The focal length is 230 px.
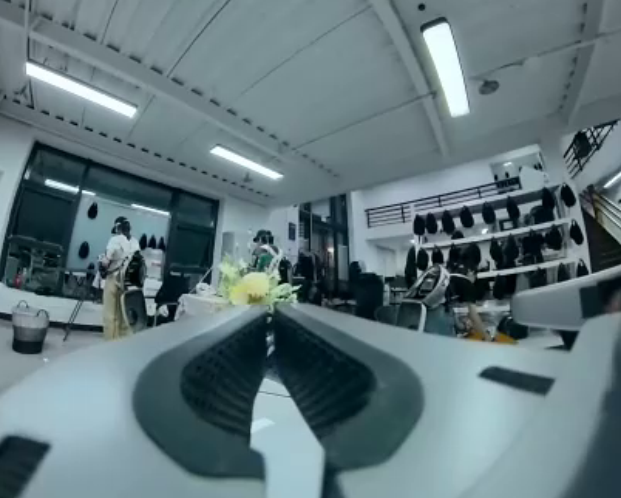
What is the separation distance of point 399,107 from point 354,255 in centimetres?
332.4

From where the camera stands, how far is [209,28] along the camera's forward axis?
1.176m

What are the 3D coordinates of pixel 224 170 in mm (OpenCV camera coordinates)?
(-1536, -1380, 3832)

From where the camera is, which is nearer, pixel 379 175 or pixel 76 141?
pixel 76 141

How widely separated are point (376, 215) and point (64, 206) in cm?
587.7

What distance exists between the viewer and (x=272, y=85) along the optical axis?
1914mm

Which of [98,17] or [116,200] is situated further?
[116,200]

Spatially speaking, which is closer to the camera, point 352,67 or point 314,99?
point 352,67

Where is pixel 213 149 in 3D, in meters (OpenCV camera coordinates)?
(-1.145, -1.172, 2.442)

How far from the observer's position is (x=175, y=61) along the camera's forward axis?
4.668 feet

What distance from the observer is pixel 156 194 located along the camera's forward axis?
3.466 metres

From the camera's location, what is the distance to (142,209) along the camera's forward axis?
10.712ft

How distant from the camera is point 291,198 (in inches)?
187.39

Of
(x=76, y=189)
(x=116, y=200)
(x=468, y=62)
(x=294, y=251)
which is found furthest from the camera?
(x=294, y=251)

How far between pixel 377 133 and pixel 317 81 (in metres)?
1.268

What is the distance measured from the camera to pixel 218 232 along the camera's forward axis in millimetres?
4247

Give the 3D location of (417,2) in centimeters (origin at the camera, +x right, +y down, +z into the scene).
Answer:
(90.0, -169.1, 106.9)

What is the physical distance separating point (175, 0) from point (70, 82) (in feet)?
3.982

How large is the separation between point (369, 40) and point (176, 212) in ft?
12.789

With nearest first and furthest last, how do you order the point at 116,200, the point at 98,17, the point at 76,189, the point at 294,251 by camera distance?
the point at 98,17 < the point at 76,189 < the point at 116,200 < the point at 294,251

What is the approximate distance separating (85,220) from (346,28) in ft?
13.490

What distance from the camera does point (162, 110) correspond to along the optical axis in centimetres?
206.9

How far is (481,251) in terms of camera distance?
8.435 feet
